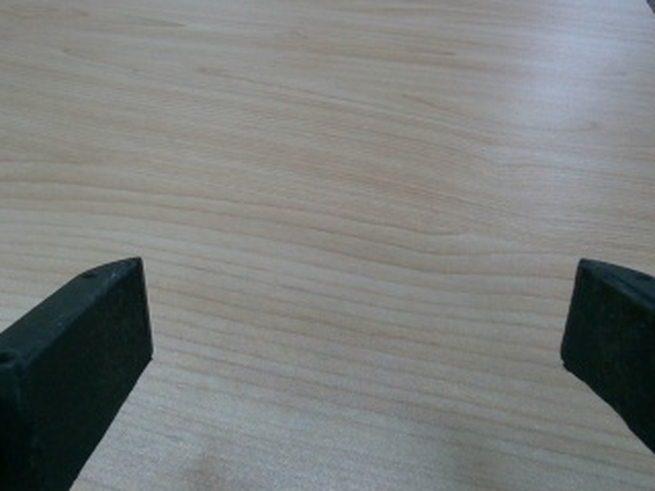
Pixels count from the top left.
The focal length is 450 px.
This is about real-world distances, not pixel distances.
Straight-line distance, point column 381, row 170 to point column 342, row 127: 4 centimeters.
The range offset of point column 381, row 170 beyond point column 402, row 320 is 5 centimeters.
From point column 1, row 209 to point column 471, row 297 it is 18 centimeters.
